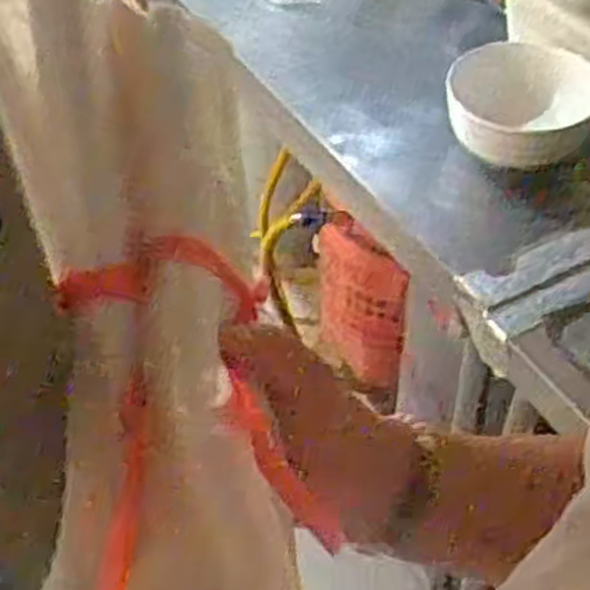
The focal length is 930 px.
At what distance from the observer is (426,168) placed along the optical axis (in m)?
1.163

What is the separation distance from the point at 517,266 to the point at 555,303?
54 millimetres

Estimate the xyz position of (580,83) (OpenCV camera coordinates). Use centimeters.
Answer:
(31.3, -23.1, 102.7)

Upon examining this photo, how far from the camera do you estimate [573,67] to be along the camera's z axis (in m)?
1.036

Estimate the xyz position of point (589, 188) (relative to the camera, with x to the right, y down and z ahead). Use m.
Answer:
(0.319, -0.115, 1.014)

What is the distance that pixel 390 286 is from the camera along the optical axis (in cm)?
165.9

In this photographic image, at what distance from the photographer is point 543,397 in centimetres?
92.9

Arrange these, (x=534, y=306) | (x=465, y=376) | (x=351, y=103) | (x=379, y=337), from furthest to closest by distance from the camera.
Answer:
(x=379, y=337) → (x=351, y=103) → (x=465, y=376) → (x=534, y=306)

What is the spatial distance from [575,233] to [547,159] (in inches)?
3.47

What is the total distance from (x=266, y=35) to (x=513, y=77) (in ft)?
1.432

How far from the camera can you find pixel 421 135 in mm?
1145

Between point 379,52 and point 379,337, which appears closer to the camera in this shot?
point 379,52

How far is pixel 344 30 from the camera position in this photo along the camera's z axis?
134.6 centimetres

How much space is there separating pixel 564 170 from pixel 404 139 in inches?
8.20

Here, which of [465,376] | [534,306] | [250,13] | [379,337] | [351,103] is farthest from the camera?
[379,337]

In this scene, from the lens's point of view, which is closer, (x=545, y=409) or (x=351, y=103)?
(x=545, y=409)

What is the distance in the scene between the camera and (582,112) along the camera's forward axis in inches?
40.15

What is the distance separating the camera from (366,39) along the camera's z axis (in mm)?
1313

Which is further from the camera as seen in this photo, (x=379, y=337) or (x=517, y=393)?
(x=379, y=337)

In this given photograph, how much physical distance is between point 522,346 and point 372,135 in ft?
1.185

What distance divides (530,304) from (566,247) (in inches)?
3.92

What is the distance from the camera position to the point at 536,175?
3.354 ft

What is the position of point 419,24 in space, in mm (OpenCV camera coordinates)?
(170, -367, 1281)
